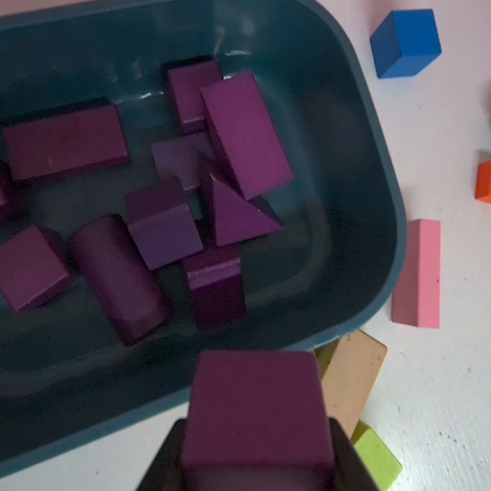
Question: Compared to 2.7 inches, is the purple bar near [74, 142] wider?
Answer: nope

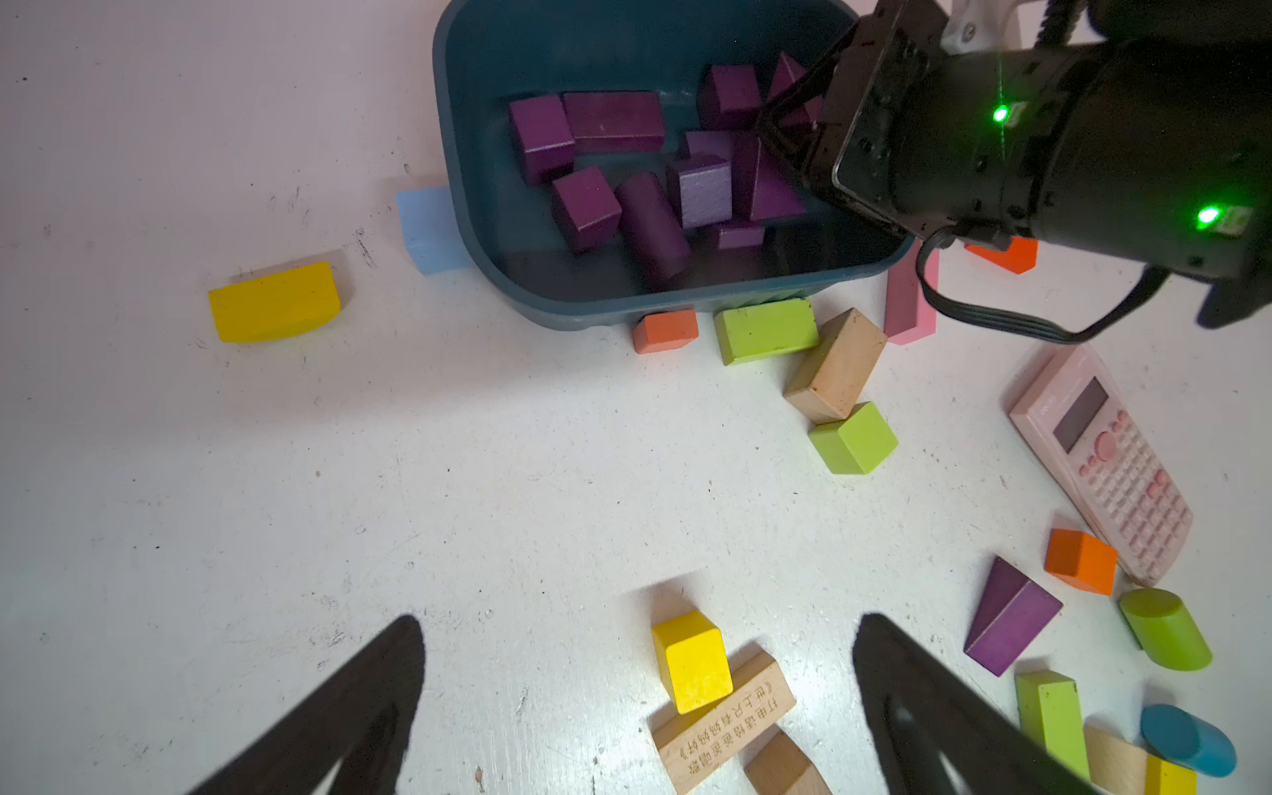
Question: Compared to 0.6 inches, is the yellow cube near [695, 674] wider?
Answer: yep

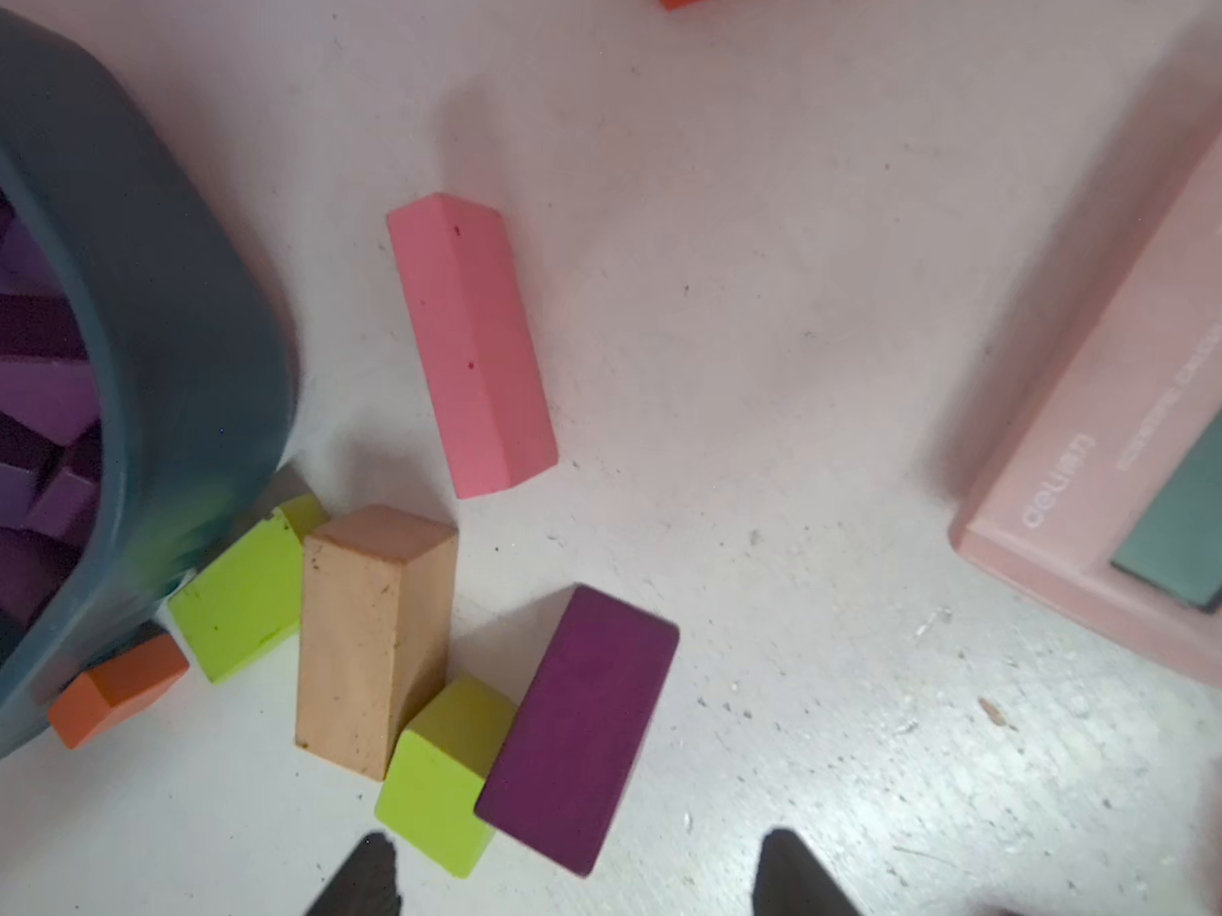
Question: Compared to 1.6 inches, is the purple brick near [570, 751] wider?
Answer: nope

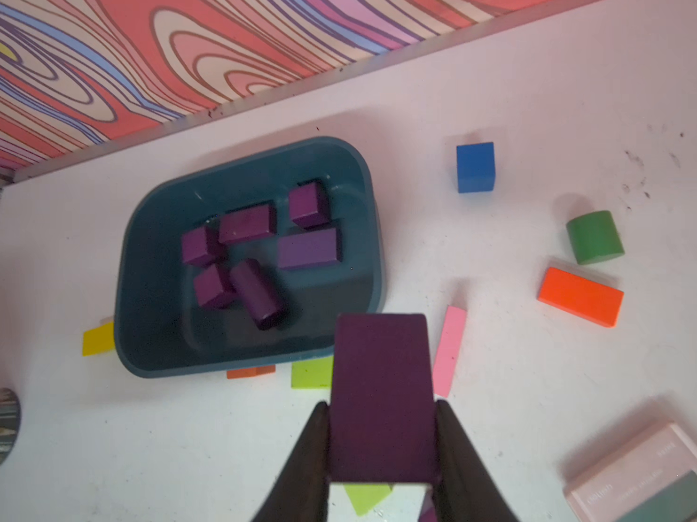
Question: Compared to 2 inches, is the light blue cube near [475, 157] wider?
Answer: nope

